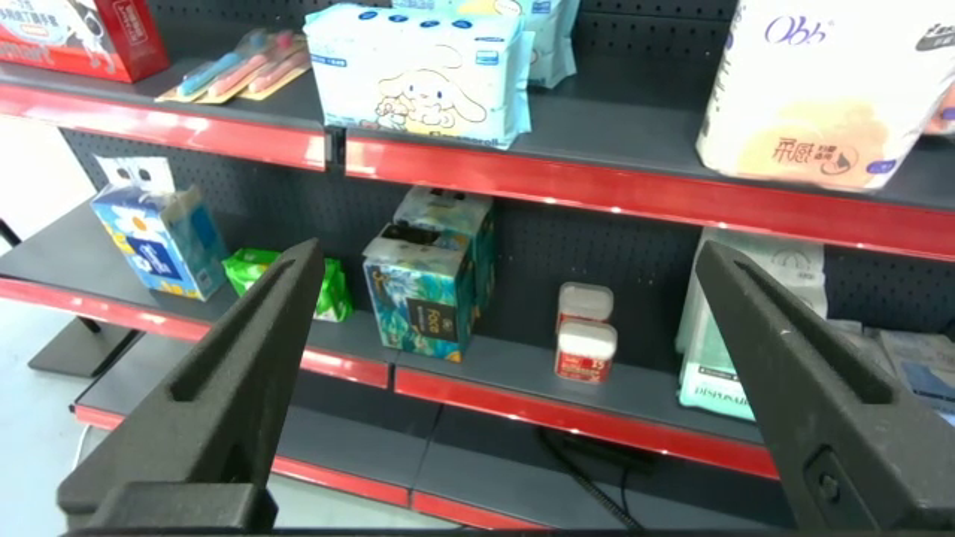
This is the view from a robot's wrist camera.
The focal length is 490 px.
Which way across the photo must the teal box @ [420, 267] be dragged so that it reaches the toilet paper pack @ [837, 73]? Answer right or left.
Answer:
Right
camera-relative depth of the blue tissue pack @ [420, 69] versus the teal box @ [420, 267]: farther or closer?
Answer:
Closer
Which direction in the image, down or up, should the teal box @ [420, 267] be moved toward the blue tissue pack @ [420, 69]?
Answer:
Up
When the teal box @ [420, 267] is moved to the green wipes pack @ [246, 266], does it go right or left in the photo?
Answer:
Left
Toward the toilet paper pack @ [837, 73]: must the blue tissue pack @ [420, 69] shift left or right in the frame?
Answer:
Right
The toilet paper pack @ [837, 73] is the target. Does the teal box @ [420, 267] need to go farther from the camera or closer to it to reach it? Answer with one word.
Answer:
Closer
In the photo, compared with the toilet paper pack @ [837, 73], is the teal box @ [420, 267] down or up?
Answer:
Down
In the image, does the toilet paper pack @ [837, 73] appear up or down from the green wipes pack @ [246, 266]?
Answer:
Up
